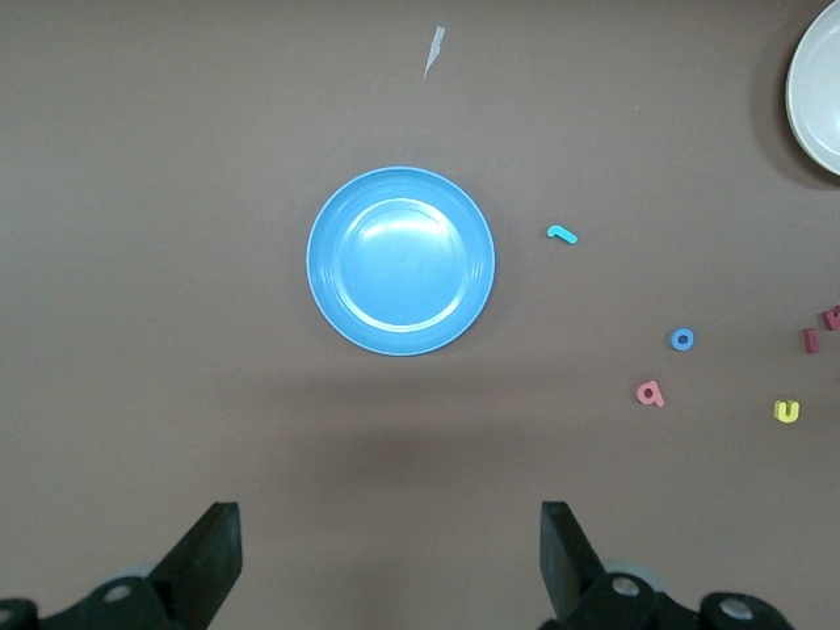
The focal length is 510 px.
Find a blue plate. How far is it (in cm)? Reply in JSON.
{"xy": [402, 260], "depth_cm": 55.0}
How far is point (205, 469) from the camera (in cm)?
58.1
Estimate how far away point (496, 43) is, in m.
0.530
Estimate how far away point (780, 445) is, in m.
0.584
